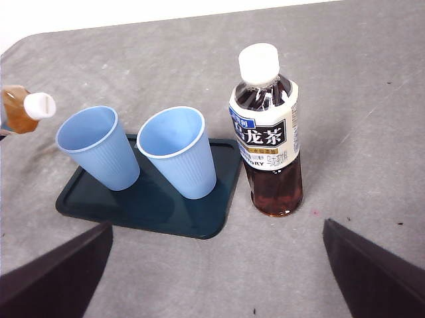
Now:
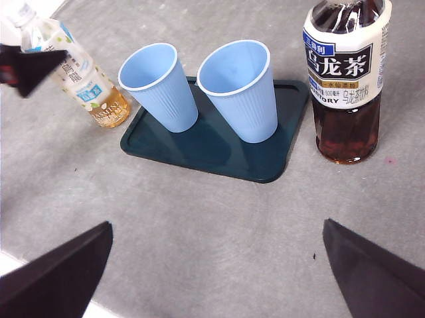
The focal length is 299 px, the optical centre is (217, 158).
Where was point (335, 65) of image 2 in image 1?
[256, 135]
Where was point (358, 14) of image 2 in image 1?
[272, 96]
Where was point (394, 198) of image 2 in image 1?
[320, 247]
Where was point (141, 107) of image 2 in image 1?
[79, 167]
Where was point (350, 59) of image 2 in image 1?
[268, 131]
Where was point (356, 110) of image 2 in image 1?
[279, 171]
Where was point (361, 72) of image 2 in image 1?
[279, 141]
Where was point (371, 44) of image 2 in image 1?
[284, 120]
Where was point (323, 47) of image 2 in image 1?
[245, 121]
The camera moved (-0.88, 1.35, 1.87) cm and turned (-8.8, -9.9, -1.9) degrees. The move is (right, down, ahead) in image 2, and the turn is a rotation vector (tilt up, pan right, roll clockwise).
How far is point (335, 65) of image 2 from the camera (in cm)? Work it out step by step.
Same point in image 1: (256, 135)
Lens distortion: small
With the camera's turn undone = (256, 135) rotated by (8.8, 9.9, 1.9) degrees = (314, 88)
Disparity in y = 88 - 65 = 23 px
Pixels from centre = 88 - 158 = -70 px
Depth = (focal length * move down - pixels from centre * move ahead) / disparity = (299 * 1.35 - (-70) * 1.87) / 23 = (403.65 - (-130.9)) / 23 = 534.55 / 23 = 23.2 cm
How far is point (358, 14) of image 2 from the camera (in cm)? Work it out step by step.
Same point in image 1: (272, 96)
Lens distortion: small
With the camera's turn undone = (272, 96) rotated by (8.8, 9.9, 1.9) degrees = (335, 44)
Disparity in y = 44 - 14 = 30 px
Pixels from centre = 44 - 158 = -114 px
Depth = (focal length * move down - pixels from centre * move ahead) / disparity = (299 * 1.35 - (-114) * 1.87) / 30 = (403.65 - (-213.18)) / 30 = 616.83 / 30 = 20.6 cm
